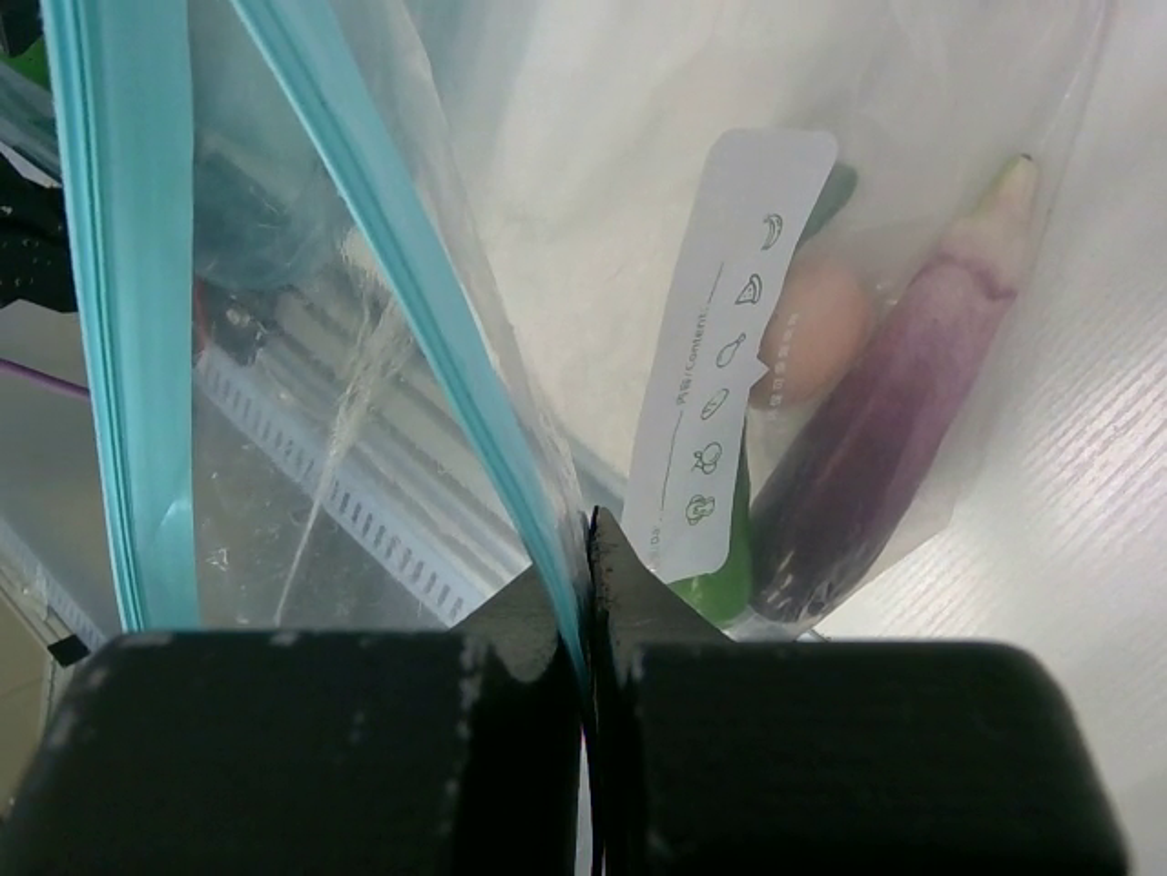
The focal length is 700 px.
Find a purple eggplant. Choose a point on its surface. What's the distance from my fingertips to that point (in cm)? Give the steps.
Where the fingertips would meet: pixel (578, 515), depth ≈ 14.9 cm
Purple eggplant: pixel (828, 510), depth ≈ 27.1 cm
Ahead = object depth - fingertip depth = 27.1 - 14.9 = 12.2 cm
Right of the fingertips ≈ 9.7 cm
Down from the fingertips ≈ 1.2 cm
Straight-line distance = sqrt(ahead^2 + right^2 + down^2) = sqrt(12.2^2 + 9.7^2 + 1.2^2) = 15.6 cm
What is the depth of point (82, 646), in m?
0.690
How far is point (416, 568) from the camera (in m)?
0.437
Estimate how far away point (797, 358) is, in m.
0.273
